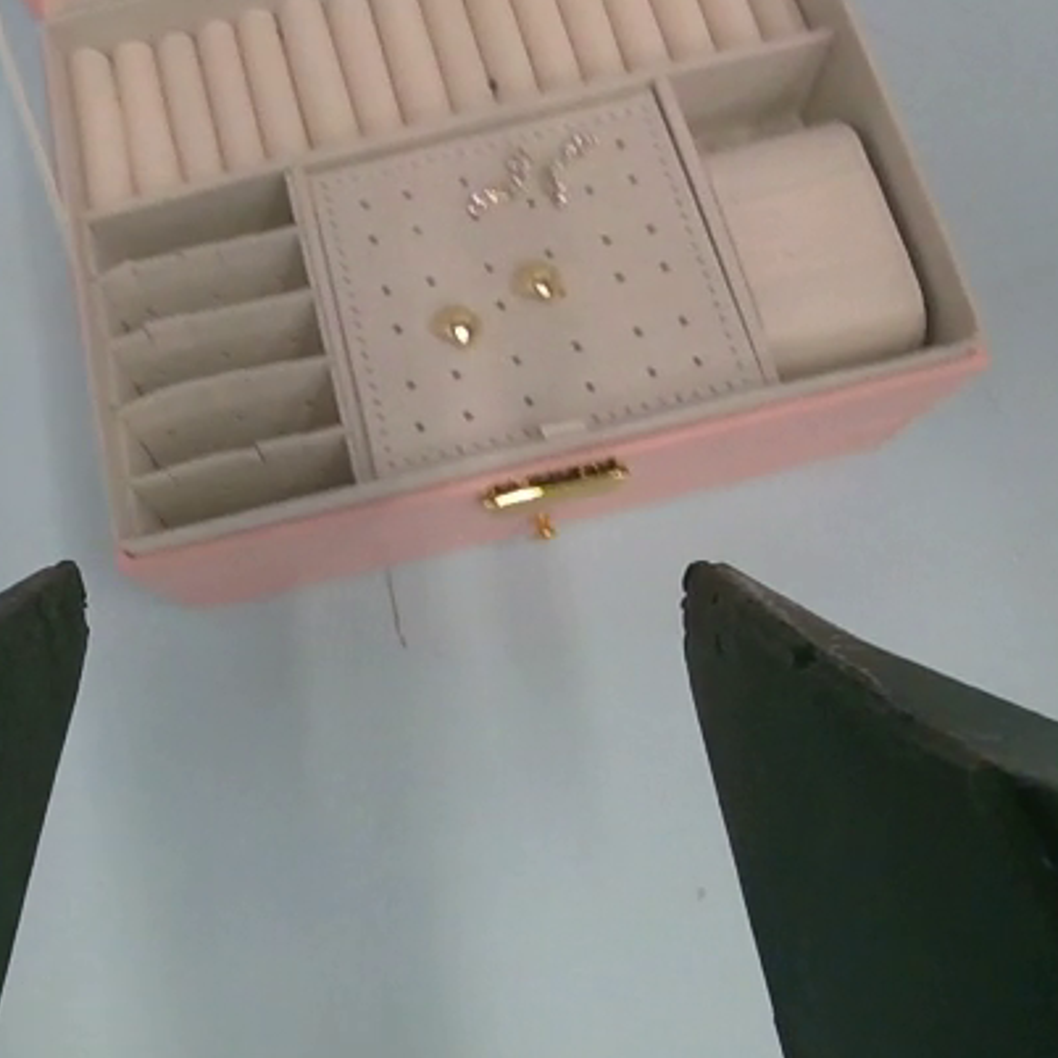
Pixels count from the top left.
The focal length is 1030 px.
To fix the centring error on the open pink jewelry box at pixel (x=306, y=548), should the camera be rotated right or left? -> left
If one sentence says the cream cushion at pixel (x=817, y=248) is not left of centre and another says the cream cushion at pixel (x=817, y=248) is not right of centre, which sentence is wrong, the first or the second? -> the second
